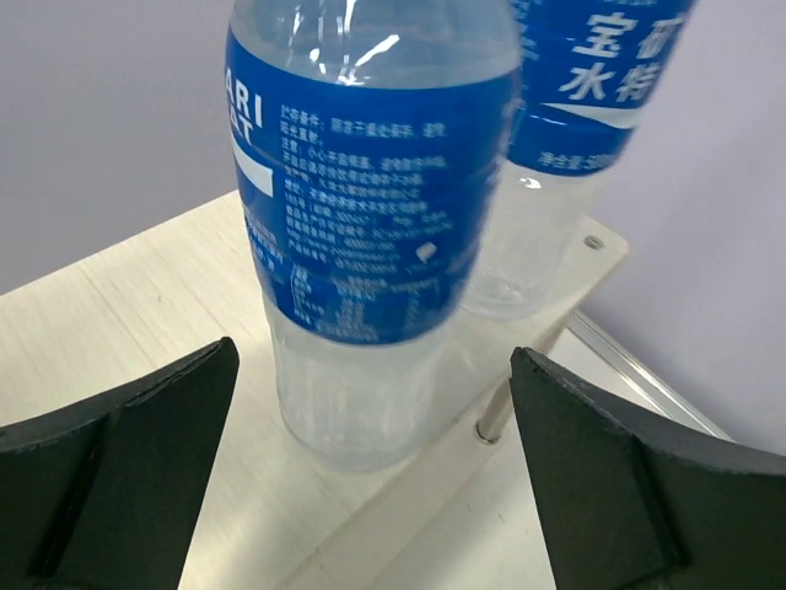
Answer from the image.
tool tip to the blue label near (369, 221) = 64 mm.
